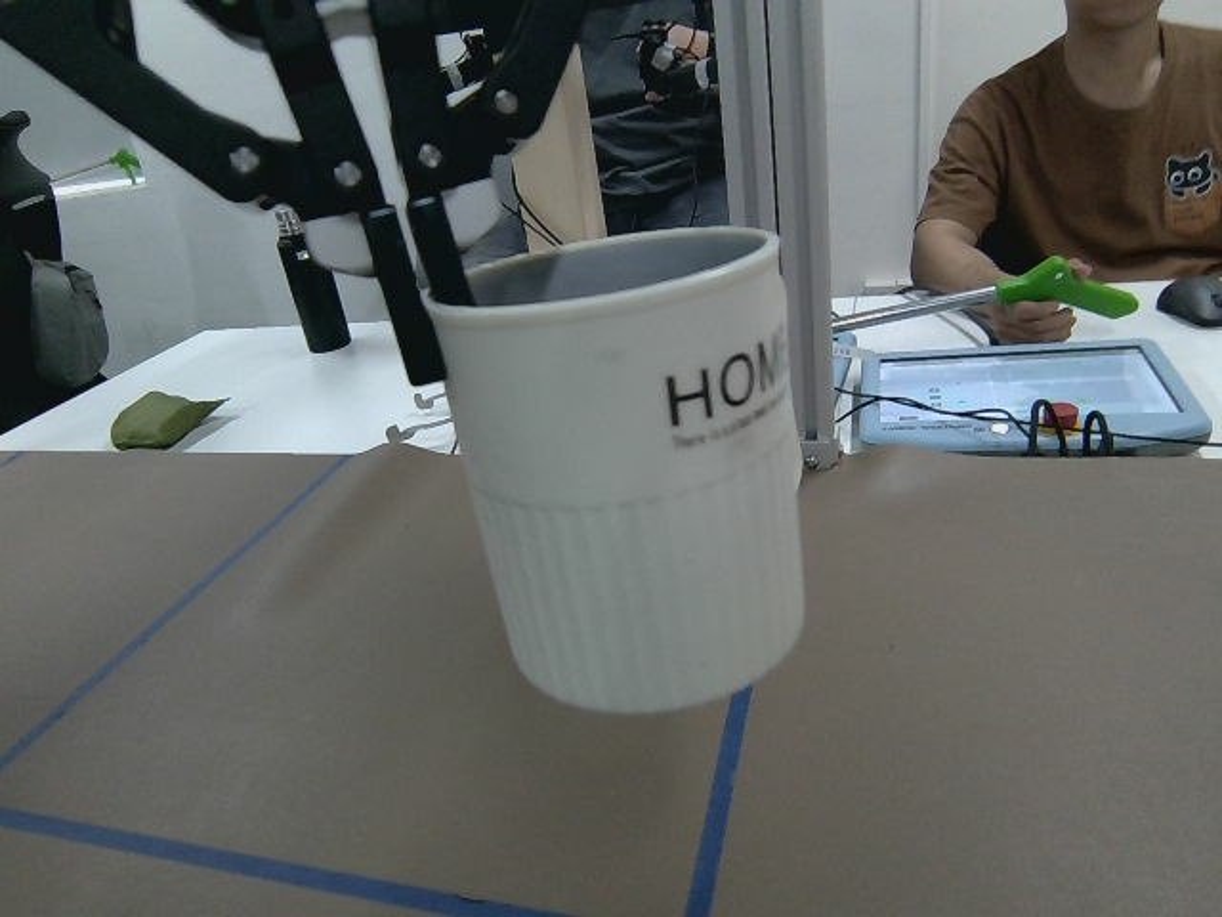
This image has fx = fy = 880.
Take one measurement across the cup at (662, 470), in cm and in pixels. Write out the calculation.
Real span: about 10.6 cm
Endpoints: (472, 500), (799, 450)
Apparent span = sqrt((799 - 472)^2 + (500 - 450)^2) = 331 px
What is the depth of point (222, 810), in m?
0.437
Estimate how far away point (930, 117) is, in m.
2.241
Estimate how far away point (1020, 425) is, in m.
0.811
